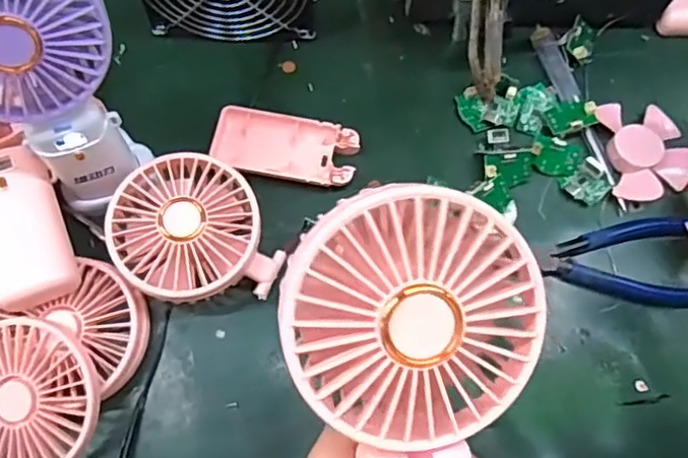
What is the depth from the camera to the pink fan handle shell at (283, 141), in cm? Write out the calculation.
Edge pixels: (211, 142), (355, 168)
Actual size across the line of sight ≈ 9.9 cm
Apparent size = √((355 - 211)² + (168 - 142)²) = 146 px
Focal length ≈ 610 px
Distance from the camera = focal length × actual size / apparent size = 610 × 9.9 / 146 = 41.4 cm
